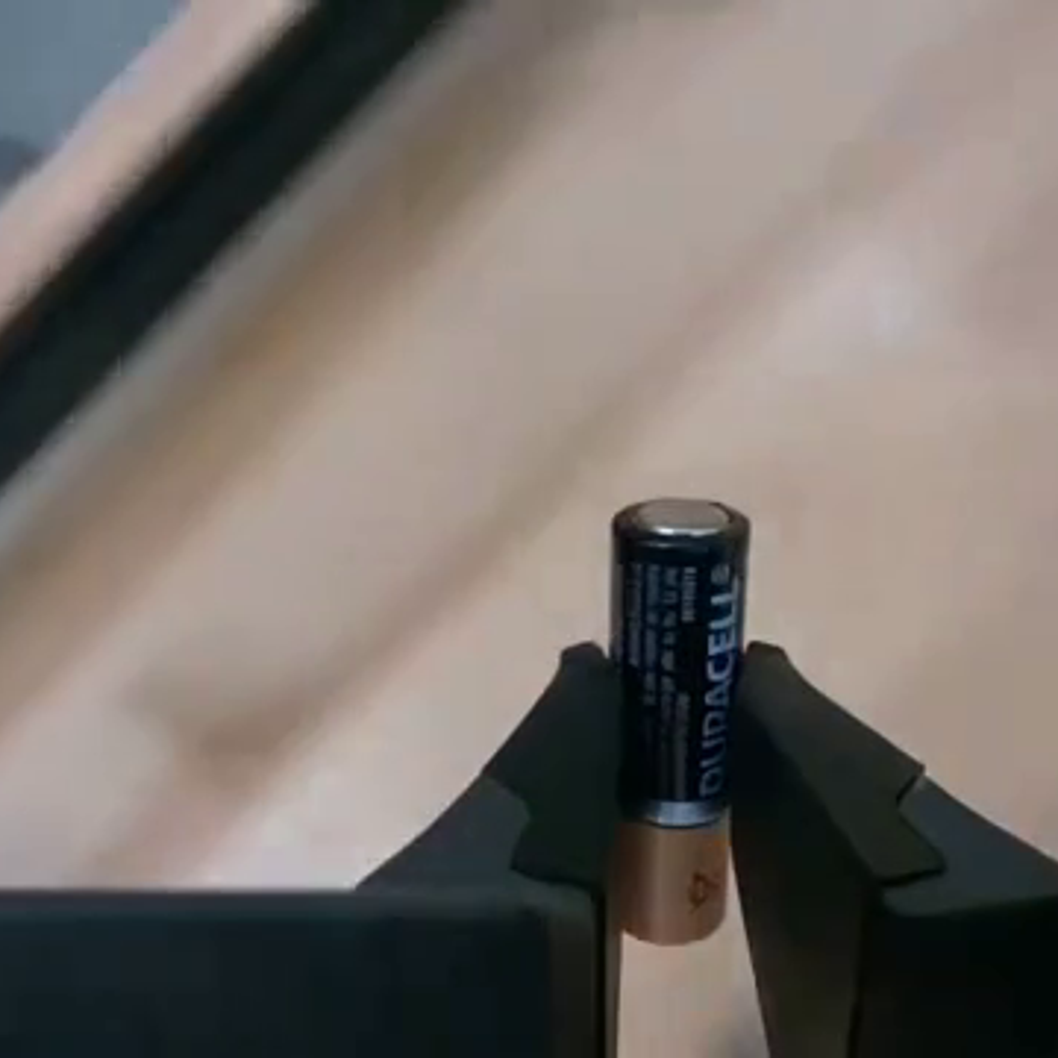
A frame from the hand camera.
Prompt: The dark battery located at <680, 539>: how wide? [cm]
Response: 1.2cm.

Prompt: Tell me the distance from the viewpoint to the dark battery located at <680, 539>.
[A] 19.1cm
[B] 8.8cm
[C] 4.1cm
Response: B

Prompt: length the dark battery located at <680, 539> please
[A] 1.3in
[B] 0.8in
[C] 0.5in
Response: A

